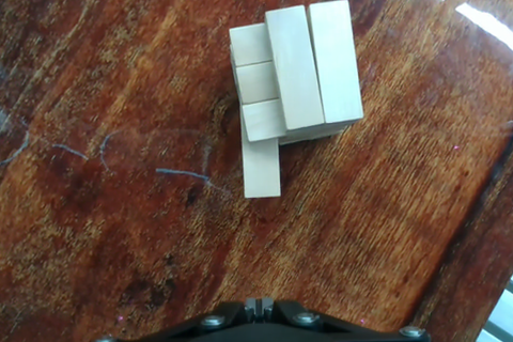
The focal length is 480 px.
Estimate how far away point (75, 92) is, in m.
0.396
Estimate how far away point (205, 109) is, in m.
0.402
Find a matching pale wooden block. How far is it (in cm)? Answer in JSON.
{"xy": [250, 45], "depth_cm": 31.7}
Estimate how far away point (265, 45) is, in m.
0.317
